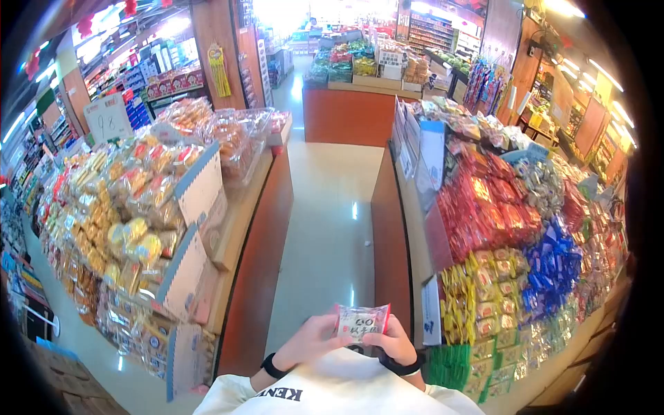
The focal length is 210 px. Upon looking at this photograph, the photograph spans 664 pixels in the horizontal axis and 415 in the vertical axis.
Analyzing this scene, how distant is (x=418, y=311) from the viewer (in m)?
0.661

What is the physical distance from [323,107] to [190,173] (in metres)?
2.019

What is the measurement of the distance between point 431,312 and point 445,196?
0.390 m

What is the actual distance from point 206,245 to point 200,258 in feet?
0.219

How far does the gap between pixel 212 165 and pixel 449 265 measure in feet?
2.580

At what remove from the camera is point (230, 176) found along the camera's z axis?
71.3 cm

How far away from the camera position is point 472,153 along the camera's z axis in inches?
19.59

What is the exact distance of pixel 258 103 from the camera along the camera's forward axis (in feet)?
8.519

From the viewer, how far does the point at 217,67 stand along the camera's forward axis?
1.905 m

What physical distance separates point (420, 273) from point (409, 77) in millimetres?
2055

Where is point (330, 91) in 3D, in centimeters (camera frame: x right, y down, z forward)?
(13.9, -121.3, 209.0)

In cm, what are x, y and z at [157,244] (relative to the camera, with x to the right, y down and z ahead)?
(-40.2, 10.4, 41.3)

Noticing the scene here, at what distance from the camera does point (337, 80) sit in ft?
6.235

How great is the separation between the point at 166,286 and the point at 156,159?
34.3 centimetres

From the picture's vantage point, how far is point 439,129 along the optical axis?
0.612m

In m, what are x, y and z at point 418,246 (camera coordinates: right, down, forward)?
(0.414, 0.178, 0.791)

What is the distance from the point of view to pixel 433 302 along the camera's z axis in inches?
21.87

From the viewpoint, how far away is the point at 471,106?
8.506 ft
